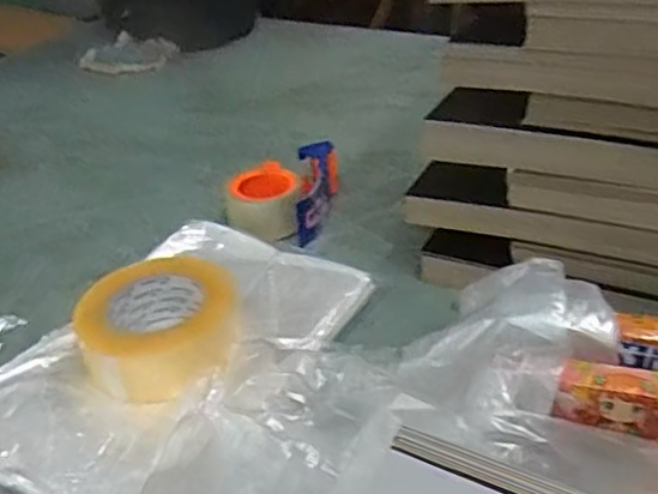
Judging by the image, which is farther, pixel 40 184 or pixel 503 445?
pixel 40 184

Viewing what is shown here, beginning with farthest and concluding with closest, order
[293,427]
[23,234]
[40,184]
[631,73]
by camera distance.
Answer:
[40,184]
[23,234]
[631,73]
[293,427]

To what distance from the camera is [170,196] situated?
3.079 ft

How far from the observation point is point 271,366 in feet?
1.70

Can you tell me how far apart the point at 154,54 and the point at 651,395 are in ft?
4.03

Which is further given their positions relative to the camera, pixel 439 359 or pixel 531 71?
pixel 531 71

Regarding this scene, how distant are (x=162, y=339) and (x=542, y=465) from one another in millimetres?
325

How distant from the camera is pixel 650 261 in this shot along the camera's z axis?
616mm

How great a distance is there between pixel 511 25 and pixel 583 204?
0.555 feet

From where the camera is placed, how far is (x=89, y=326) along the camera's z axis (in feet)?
1.94

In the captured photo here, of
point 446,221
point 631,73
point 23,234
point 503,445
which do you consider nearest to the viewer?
point 503,445

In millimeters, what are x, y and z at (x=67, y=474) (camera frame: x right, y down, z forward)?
(-184, 160, 504)

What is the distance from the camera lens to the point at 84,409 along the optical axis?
0.56 m

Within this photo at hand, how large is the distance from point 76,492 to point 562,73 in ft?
1.60

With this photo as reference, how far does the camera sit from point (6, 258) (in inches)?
31.20

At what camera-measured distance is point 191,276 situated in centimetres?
65.2

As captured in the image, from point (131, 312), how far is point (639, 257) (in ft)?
1.48

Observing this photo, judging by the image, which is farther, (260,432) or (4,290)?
(4,290)

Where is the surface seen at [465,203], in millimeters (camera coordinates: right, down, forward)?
(130, -42, 666)

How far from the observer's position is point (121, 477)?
50.8 cm

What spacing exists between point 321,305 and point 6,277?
1.148 ft

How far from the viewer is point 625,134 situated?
1.896 ft

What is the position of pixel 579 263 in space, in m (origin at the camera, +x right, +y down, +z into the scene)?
(0.232, 0.015, 0.643)
